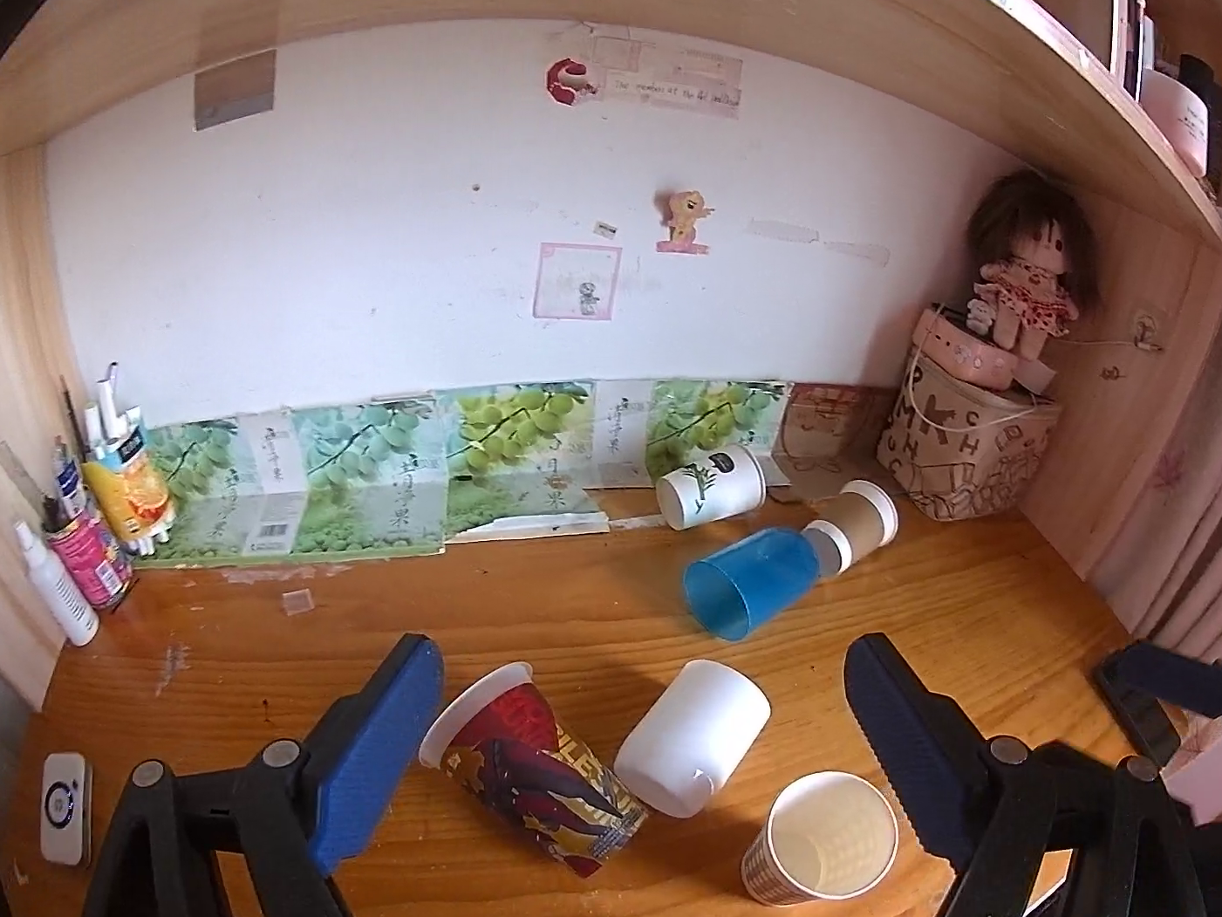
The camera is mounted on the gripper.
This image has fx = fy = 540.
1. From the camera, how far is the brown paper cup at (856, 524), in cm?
About 45.3 centimeters.
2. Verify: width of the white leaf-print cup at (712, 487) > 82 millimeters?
No.
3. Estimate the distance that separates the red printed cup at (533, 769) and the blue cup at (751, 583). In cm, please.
About 20.9 centimeters.
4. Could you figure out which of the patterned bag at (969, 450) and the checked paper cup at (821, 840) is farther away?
The patterned bag.
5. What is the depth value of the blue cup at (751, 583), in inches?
About 15.1 inches.
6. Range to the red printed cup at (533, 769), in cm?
About 24.1 centimeters.
